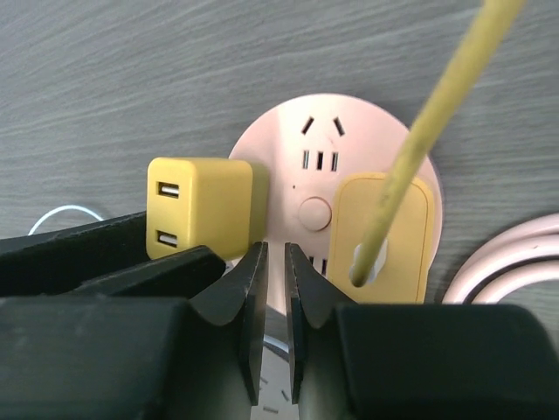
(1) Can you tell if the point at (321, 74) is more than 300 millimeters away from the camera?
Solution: Nope
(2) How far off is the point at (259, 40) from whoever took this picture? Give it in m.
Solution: Roughly 0.191 meters.
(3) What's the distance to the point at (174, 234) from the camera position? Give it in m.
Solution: It's roughly 0.120 meters from the lens.
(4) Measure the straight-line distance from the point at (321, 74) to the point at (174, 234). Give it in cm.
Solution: Looks like 11.1 centimeters.
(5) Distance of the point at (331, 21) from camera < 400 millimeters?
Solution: Yep
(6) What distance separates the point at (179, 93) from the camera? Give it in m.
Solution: Estimated at 0.224 meters.
